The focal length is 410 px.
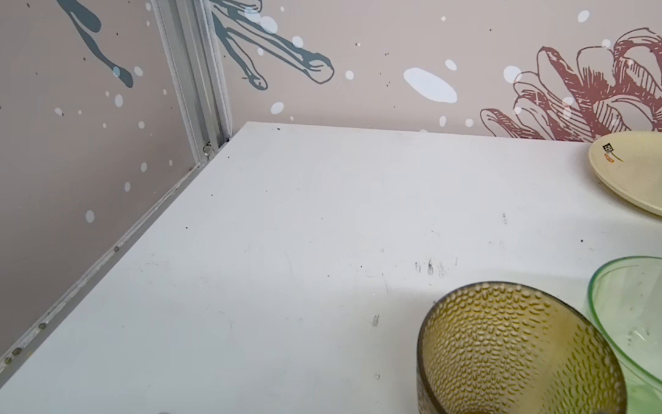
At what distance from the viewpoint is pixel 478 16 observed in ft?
1.350

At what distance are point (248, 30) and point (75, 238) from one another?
0.266 metres

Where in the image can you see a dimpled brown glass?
[516, 397]

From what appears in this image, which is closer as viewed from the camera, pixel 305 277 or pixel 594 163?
pixel 305 277

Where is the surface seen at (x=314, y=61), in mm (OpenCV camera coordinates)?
(-16, -158, 479)

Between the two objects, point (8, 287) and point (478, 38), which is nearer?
point (8, 287)

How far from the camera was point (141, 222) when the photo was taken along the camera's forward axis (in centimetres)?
45.8

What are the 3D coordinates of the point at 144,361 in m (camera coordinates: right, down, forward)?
(-0.108, 0.085, 0.259)

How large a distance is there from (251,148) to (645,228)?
0.384 metres

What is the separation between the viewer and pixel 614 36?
1.273 ft

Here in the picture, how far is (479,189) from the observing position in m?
0.371

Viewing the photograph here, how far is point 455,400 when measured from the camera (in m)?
0.199

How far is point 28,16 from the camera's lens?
328 millimetres

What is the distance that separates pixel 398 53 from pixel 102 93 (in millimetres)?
294

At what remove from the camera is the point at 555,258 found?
0.962 feet

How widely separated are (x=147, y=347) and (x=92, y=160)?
0.202 metres

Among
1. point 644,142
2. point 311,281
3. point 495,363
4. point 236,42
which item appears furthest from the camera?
point 236,42

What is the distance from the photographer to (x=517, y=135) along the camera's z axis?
1.511 feet
